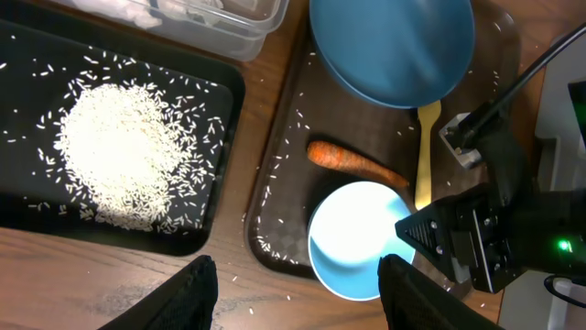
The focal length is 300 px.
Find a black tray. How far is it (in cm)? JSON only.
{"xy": [56, 38], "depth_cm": 28.7}
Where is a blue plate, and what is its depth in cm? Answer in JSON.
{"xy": [352, 236], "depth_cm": 34.1}
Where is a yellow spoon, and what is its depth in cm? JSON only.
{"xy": [426, 120], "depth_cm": 37.3}
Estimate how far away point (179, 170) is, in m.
0.308
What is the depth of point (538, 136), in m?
0.417
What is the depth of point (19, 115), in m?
0.277
